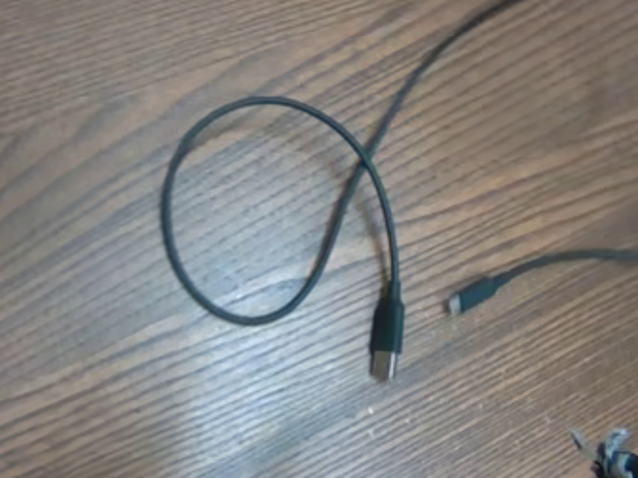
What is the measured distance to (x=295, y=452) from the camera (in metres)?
0.296

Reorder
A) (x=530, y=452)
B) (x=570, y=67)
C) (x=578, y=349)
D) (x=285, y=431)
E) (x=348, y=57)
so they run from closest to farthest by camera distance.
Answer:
(x=285, y=431)
(x=530, y=452)
(x=578, y=349)
(x=348, y=57)
(x=570, y=67)

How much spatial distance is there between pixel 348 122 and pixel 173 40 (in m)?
0.108

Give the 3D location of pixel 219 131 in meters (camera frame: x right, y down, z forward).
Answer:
(-0.054, -0.058, 0.335)

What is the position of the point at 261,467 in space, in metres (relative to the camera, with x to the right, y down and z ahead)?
(-0.028, 0.109, 0.290)

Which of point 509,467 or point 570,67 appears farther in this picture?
point 570,67

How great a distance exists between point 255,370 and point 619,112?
0.283 m

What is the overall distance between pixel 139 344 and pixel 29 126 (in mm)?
127

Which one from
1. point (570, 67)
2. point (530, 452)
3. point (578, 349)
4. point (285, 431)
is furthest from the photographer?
point (570, 67)

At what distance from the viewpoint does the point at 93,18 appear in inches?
13.34

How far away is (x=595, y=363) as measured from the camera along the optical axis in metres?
0.345

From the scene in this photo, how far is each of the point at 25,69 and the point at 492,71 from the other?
0.270 m

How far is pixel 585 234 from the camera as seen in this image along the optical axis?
368 millimetres

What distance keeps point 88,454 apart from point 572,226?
290 millimetres

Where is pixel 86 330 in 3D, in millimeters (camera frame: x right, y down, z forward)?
(-111, 44, 291)

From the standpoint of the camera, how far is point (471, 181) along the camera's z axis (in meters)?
0.361

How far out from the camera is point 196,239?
315mm

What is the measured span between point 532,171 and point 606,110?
7.3cm

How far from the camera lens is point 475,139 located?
0.369m

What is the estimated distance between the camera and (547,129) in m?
0.383

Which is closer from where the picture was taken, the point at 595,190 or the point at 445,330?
the point at 445,330

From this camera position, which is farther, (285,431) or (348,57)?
(348,57)

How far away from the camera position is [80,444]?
0.276m
